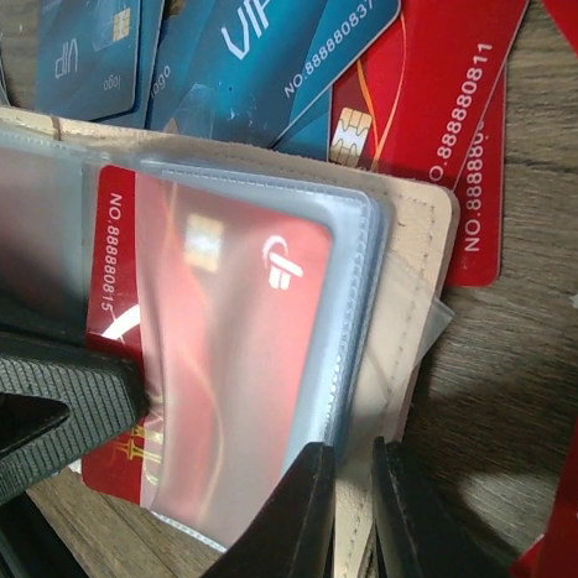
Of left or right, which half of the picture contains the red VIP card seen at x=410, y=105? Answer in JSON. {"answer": "right"}
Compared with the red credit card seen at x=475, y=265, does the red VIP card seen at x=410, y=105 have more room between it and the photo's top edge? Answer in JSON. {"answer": "no"}
